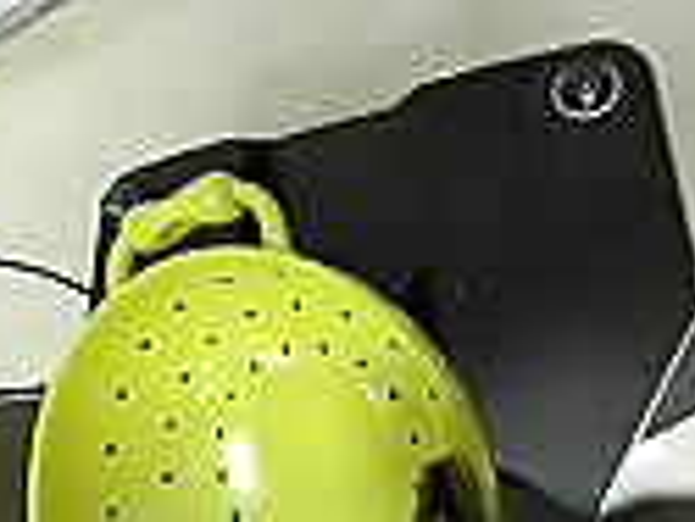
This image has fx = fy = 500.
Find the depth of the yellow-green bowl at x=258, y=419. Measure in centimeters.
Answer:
Looks like 15.7 centimeters.
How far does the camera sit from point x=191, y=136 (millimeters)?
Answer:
It's 937 millimeters away.
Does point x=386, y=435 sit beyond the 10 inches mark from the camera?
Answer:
Nope
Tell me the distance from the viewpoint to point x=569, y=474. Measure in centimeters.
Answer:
Roughly 34.8 centimeters from the viewpoint.
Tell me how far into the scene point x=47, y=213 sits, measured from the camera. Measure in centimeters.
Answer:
It's about 96.2 centimeters away.
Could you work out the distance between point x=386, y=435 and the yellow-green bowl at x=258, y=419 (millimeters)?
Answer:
That's roughly 40 millimeters.
